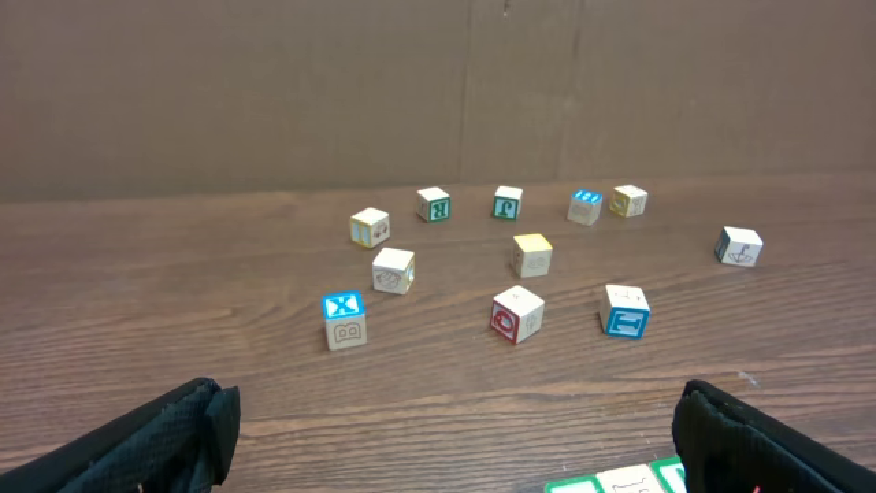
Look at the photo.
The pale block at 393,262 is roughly four centimetres across.
